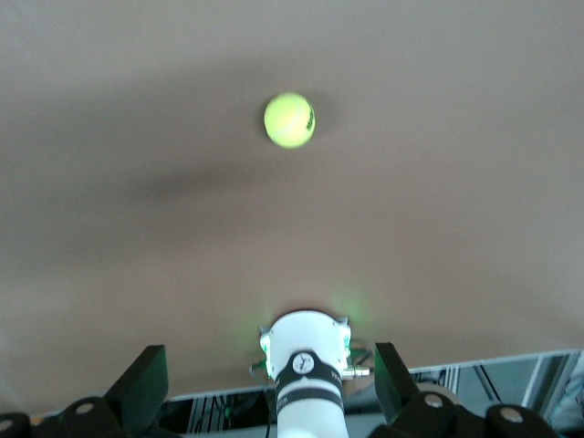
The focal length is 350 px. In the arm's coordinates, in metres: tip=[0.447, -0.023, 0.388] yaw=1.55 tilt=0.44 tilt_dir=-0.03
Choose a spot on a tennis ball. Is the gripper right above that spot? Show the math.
Tennis ball: at (288, 116)
Where the gripper would land: (283, 128)
Gap right in the picture ≈ 0.008 m
Gap up in the picture ≈ 0.015 m
Picture right, in the arm's axes = (cos(yaw), sin(yaw)) = (cos(1.55), sin(1.55)) = (0.021, 1.000)
Picture up, in the arm's axes = (-sin(yaw), cos(yaw)) = (-1.000, 0.021)
Move = gap right × picture right + gap up × picture up = 0.008 × (0.021, 1.000) + 0.015 × (-1.000, 0.021) = (-0.015, 0.008) m
Target = tip + move = (0.447, -0.023) + (-0.015, 0.008) = (0.432, -0.015) m
Distance to move = √((-0.015)² + 0.008²) = 0.017 m
Lined up (within 0.02 m)? 0.017 < 0.02, so yes
